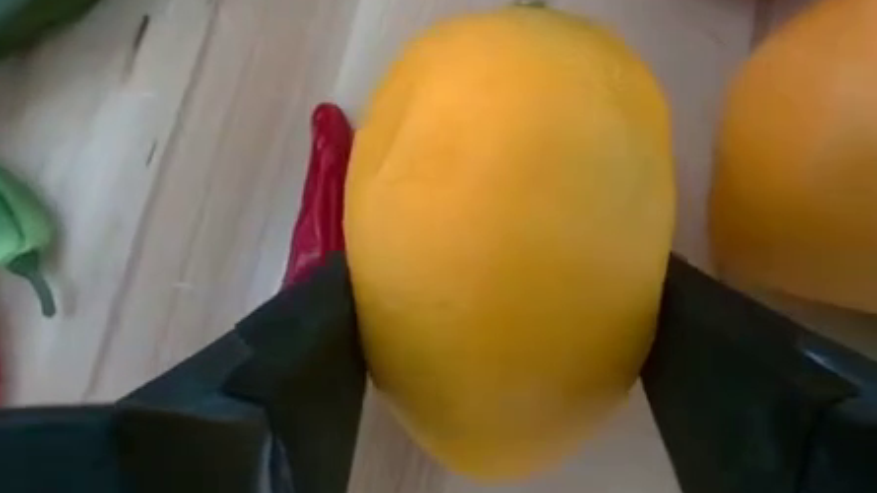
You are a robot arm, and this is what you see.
length estimate for the yellow fruit ... 7.2 centimeters.
distance camera to the small red chili ... 13.2 centimeters.
the yellow fruit_width ... 4.6 centimeters.
